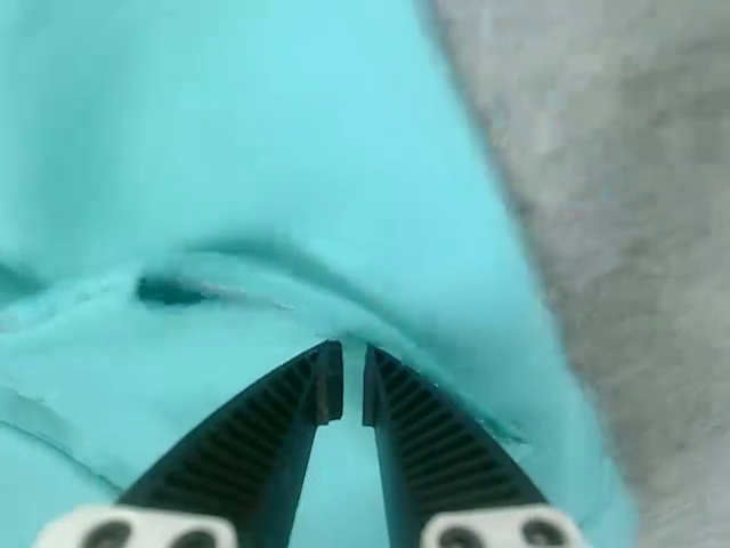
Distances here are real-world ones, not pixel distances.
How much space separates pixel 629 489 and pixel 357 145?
0.473ft

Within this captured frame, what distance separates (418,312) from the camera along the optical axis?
0.132 m

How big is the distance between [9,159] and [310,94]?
0.069m

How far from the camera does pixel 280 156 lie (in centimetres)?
11.9

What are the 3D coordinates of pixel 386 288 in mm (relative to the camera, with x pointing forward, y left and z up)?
(130, -2, -3)

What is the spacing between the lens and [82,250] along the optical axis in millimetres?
124

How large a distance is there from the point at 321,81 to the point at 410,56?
0.069 ft

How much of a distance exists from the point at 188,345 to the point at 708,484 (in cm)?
17.5

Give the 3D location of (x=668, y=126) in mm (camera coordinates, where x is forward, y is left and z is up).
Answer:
(128, -73, 37)

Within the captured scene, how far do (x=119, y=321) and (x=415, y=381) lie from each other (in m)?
0.075

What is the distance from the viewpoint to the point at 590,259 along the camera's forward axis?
0.462ft

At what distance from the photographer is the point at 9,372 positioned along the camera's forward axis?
0.435 ft

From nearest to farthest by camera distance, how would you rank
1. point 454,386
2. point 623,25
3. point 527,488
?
point 527,488 < point 623,25 < point 454,386

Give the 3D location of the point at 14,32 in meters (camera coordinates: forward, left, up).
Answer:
(0.106, 0.076, 0.050)

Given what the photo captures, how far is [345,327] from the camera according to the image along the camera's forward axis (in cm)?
13.3

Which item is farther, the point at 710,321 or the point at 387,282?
the point at 710,321

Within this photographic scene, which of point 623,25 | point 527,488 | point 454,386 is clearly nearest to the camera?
point 527,488

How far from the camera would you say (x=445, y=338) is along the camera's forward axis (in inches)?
5.31

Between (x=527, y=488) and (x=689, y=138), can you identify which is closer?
(x=527, y=488)

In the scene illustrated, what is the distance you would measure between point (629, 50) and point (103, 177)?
12.5cm

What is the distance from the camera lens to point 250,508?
0.080 m

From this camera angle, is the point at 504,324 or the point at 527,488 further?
the point at 504,324

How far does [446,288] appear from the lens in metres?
0.130
